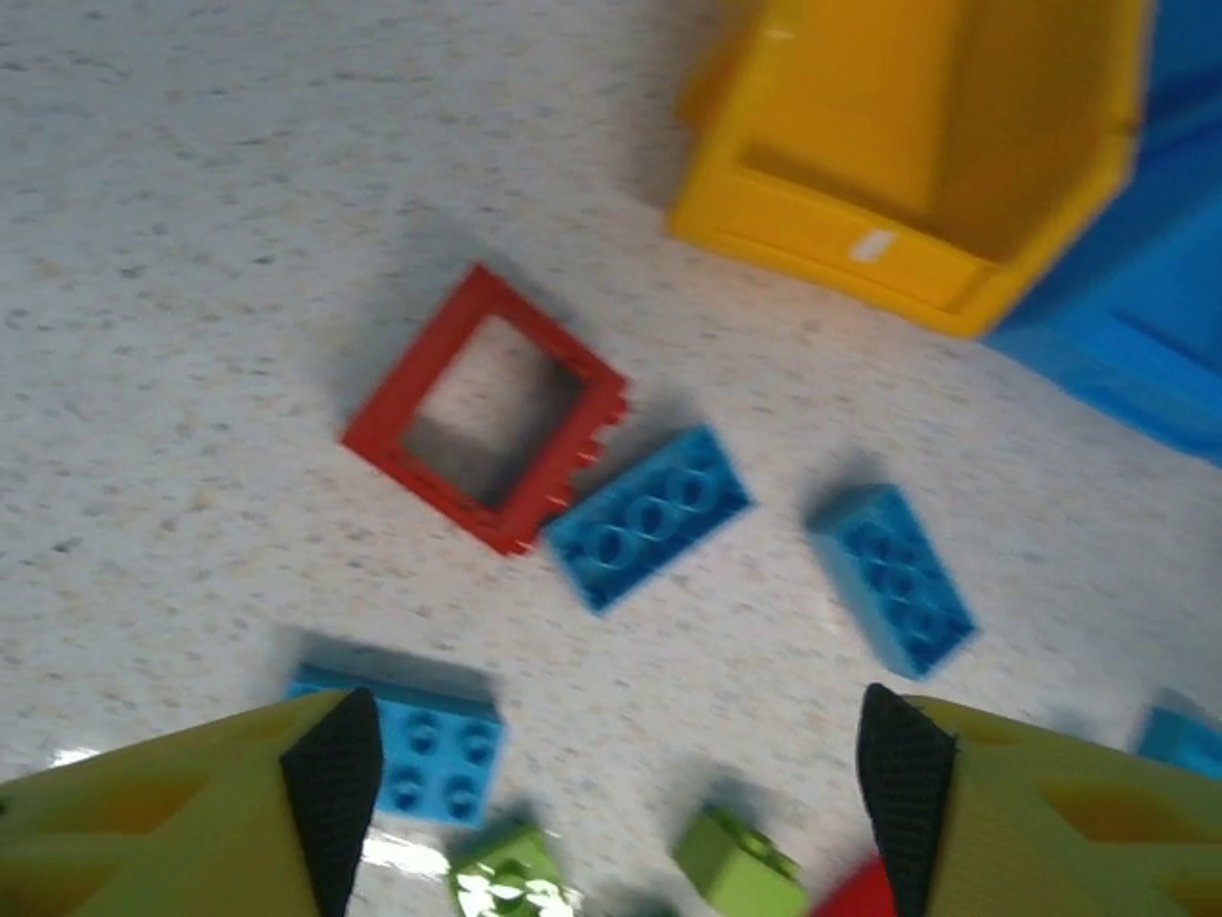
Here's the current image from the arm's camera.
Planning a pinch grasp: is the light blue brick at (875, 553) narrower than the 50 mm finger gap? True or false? true
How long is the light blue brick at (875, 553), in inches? 2.7 in
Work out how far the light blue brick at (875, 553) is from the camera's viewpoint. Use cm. 26.0 cm
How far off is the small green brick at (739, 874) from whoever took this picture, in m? 0.228 m
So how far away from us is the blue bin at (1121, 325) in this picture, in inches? 9.6 in
